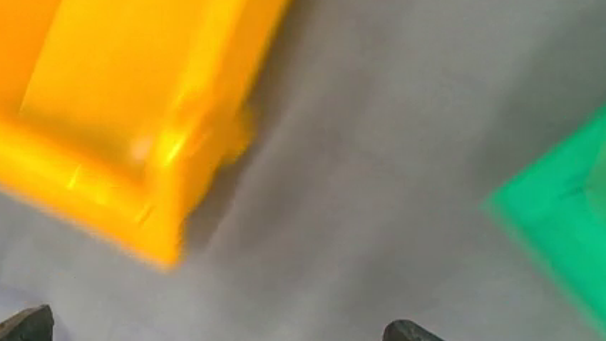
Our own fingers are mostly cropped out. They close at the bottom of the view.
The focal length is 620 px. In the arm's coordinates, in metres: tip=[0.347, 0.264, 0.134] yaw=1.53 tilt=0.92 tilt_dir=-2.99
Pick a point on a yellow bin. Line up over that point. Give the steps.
Yellow bin: at (79, 23)
Where the gripper would land: (286, 300)
Offset right in the picture ≈ -0.093 m
Offset up in the picture ≈ 0.122 m
Picture right, in the arm's axes = (cos(yaw), sin(yaw)) = (cos(1.53), sin(1.53)) = (0.041, 0.999)
Picture up, in the arm's axes = (-sin(yaw), cos(yaw)) = (-0.999, 0.041)
Move = offset right * picture right + offset up * picture up = -0.093 * (0.041, 0.999) + 0.122 * (-0.999, 0.041) = (-0.126, -0.088) m
New position = tip + move = (0.347, 0.264) + (-0.126, -0.088) = (0.221, 0.176) m
Distance to move = sqrt((-0.126)^2 + (-0.088)^2) = 0.154 m
Lined up before moving (within 0.02 m)? 0.154 >= 0.02, so no
